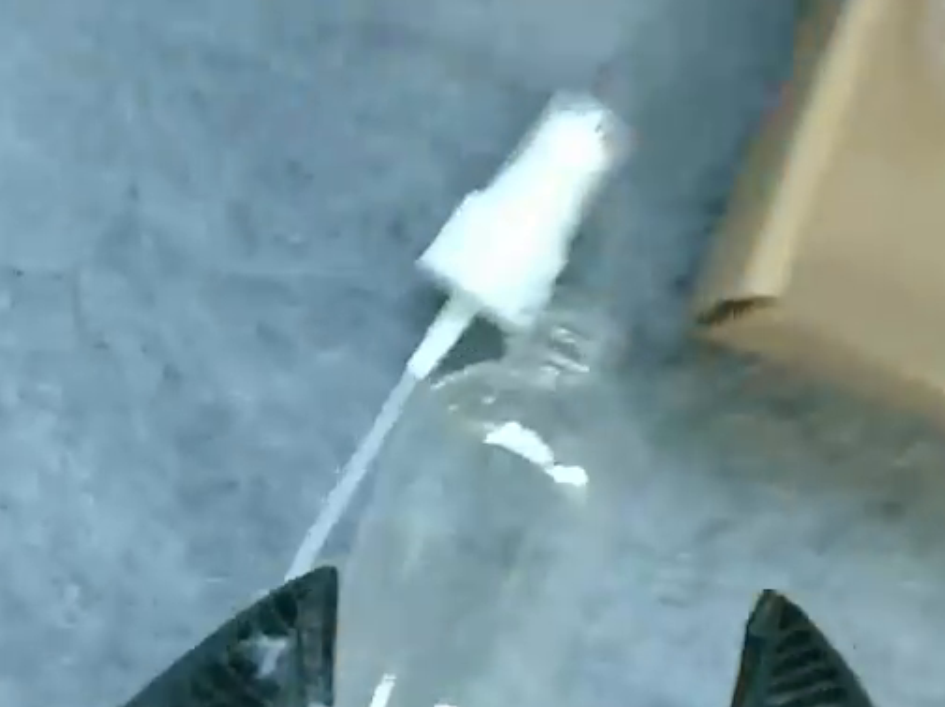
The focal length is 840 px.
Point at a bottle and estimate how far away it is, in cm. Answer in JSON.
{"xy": [472, 569], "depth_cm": 17.2}
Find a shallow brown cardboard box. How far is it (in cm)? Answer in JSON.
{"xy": [856, 266], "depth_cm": 16.1}
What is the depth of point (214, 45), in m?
0.173
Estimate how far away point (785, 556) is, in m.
0.166
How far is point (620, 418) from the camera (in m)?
0.168
